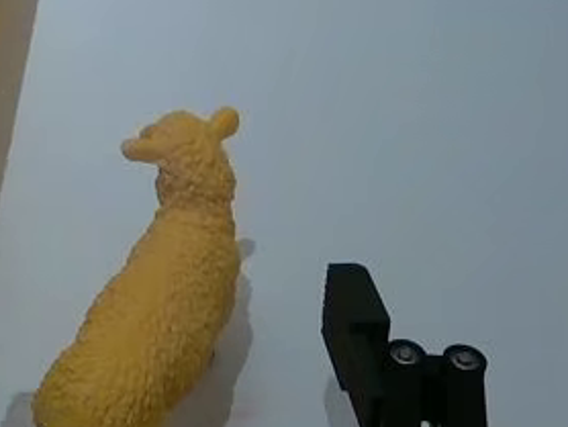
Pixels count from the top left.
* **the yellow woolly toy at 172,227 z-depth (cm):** 18.2
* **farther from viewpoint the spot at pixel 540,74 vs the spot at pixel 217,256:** spot at pixel 540,74
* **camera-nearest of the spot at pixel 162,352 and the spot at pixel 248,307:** spot at pixel 162,352
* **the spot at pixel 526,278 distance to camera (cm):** 26.0
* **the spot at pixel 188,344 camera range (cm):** 17.1
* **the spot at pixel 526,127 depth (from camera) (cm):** 30.4
